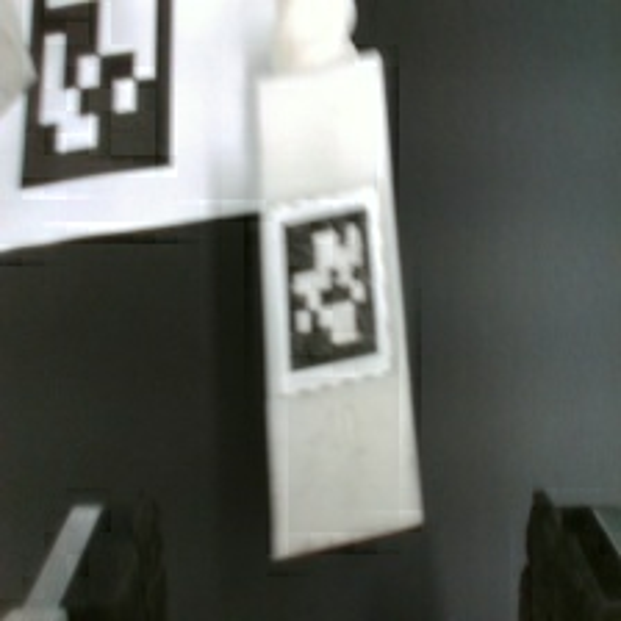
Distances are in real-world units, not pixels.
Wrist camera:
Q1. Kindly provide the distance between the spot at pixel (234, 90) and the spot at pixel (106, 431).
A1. My estimate is 6.8 cm.

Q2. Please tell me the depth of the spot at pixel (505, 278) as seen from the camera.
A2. The depth is 12.8 cm.

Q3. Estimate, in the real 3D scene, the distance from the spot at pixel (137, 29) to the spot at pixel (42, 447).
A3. Around 7.7 cm, point to point.

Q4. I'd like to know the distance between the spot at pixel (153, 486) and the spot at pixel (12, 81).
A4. Roughly 8.6 cm.

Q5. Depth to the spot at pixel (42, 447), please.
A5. 12.4 cm or so.

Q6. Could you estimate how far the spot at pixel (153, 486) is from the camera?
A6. The depth is 12.2 cm.

